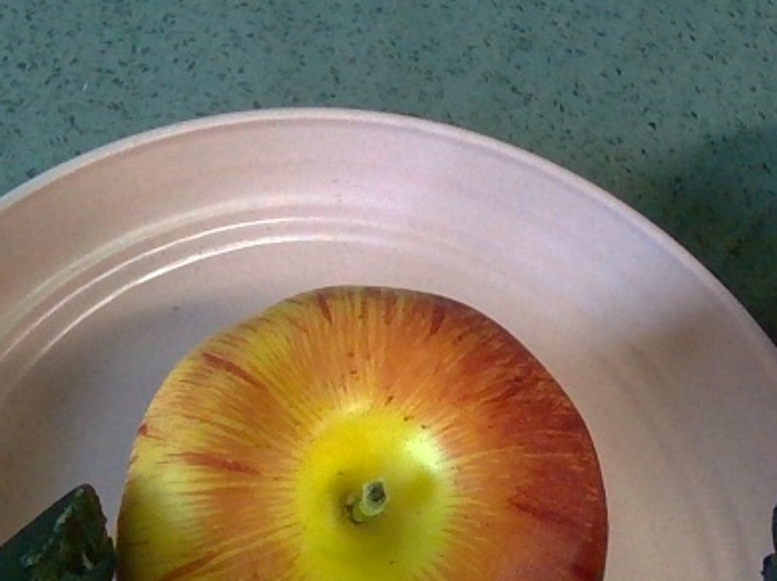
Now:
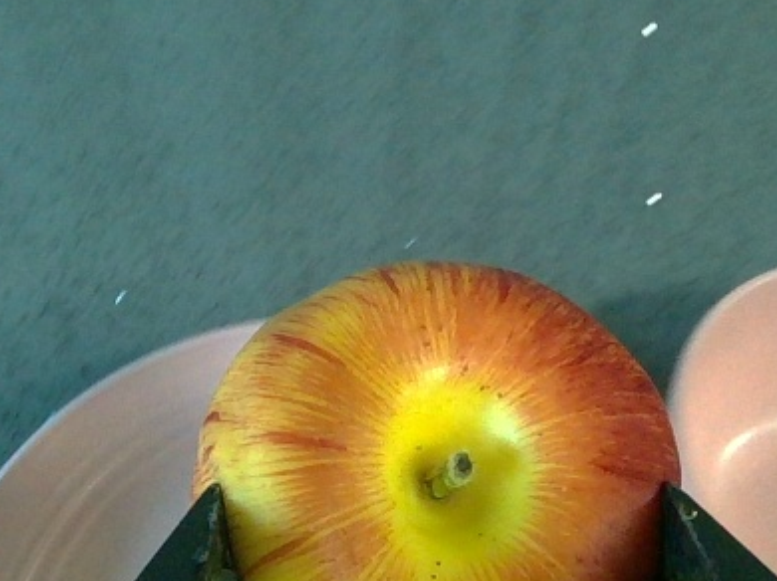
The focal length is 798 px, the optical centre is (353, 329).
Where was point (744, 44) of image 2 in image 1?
out of view
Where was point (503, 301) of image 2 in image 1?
moved
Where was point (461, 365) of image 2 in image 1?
moved
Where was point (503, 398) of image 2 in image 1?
moved
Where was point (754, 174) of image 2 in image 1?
out of view
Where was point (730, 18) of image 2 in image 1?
out of view
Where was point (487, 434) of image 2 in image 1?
moved
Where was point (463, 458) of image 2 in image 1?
moved
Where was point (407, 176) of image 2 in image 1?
out of view
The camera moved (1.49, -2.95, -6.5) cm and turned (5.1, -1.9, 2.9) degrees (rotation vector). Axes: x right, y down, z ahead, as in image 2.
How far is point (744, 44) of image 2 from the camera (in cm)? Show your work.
Match in image 1: out of view, so can't triangulate
Depth by eye ≈ 37.7 cm
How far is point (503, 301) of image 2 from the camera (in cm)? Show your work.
Match in image 1: it moved, so can't triangulate
Depth by eye ≈ 10.5 cm
